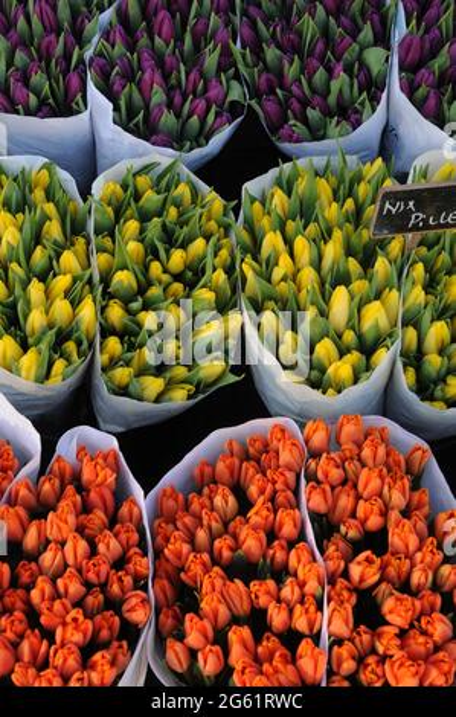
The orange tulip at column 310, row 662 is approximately 3.8 cm in width.
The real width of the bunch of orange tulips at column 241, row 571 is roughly 22.5 cm.
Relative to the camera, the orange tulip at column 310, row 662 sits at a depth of 183.7 cm.
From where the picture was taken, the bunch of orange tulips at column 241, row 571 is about 196.3 cm away.
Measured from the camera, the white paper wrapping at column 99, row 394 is 219.4 cm away.
